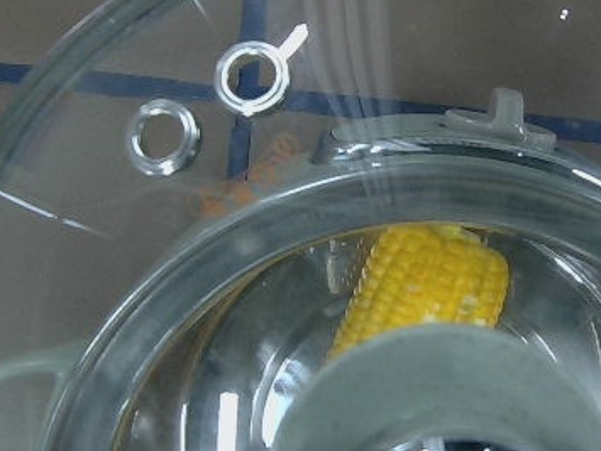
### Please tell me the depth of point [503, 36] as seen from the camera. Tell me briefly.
From the lens, point [503, 36] is about 335 mm away.

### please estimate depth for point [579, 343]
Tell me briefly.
The estimated depth of point [579, 343] from the camera is 277 mm.

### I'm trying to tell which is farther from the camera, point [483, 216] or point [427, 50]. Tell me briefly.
Of point [483, 216] and point [427, 50], the one with the larger depth is point [427, 50].

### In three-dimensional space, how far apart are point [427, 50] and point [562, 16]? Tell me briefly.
As the crow flies, point [427, 50] to point [562, 16] is 61 mm.

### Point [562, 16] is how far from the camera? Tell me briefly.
Point [562, 16] sits 330 mm from the camera.

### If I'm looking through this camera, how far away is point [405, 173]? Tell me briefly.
Seen from the camera, point [405, 173] lies at a depth of 215 mm.

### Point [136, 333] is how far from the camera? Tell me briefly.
The range from the camera to point [136, 333] is 219 mm.

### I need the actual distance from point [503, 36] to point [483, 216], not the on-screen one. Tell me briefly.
From point [503, 36] to point [483, 216] it is 148 mm.

